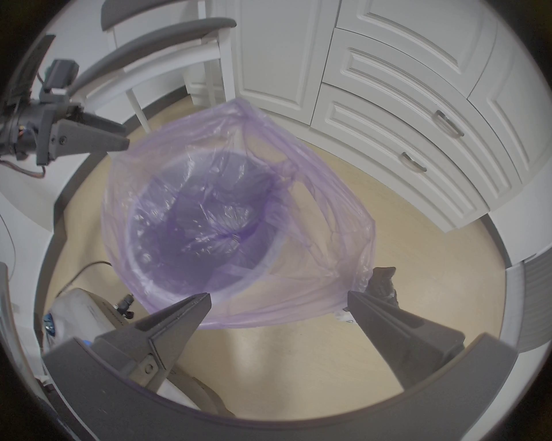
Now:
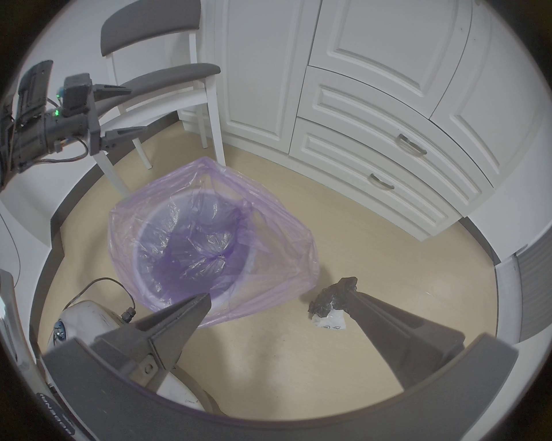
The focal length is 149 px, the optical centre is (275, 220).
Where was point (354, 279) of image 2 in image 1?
[393, 270]
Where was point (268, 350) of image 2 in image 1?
[283, 345]
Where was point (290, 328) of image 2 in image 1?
[309, 321]
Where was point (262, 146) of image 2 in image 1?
[280, 118]
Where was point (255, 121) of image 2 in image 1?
[273, 88]
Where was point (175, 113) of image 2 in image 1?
[183, 87]
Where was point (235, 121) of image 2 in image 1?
[249, 90]
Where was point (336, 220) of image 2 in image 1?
[362, 202]
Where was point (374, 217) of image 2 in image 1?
[400, 202]
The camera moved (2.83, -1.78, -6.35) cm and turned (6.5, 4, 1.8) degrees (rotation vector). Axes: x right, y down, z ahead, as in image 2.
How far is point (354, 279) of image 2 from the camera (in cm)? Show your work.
In image 1: (393, 270)
Lens distortion: too large to triangulate
Depth ~ 28.7 cm
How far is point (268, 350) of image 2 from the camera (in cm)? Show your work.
In image 1: (283, 345)
Lens distortion: too large to triangulate
Depth ~ 32.9 cm
